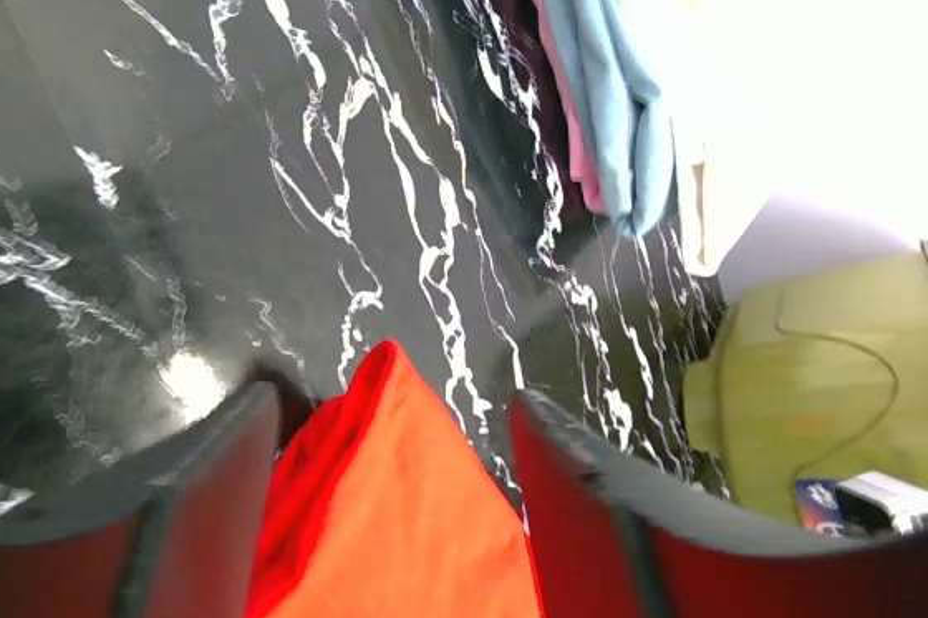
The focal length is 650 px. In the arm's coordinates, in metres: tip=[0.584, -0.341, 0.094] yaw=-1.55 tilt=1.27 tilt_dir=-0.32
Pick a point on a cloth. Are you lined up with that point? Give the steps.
Cloth: pixel (395, 600)
Where the gripper would land if lowered straight down: (217, 421)
Offset right in the picture: about 0.042 m
Offset up in the picture: about -0.052 m
Picture right, in the arm's axes = (cos(yaw), sin(yaw)) = (cos(-1.55), sin(-1.55)) = (0.021, -1.000)
Picture up, in the arm's axes = (-sin(yaw), cos(yaw)) = (1.000, 0.021)
Move = offset right * picture right + offset up * picture up = 0.042 * (0.021, -1.000) + (-0.052) * (1.000, 0.021) = (-0.051, -0.043) m
Goal = tip + move = (0.584, -0.341) + (-0.051, -0.043) = (0.533, -0.384) m
Distance to move = sqrt((-0.051)^2 + (-0.043)^2) = 0.067 m
Lined up (within 0.02 m)? 0.067 >= 0.02, so no
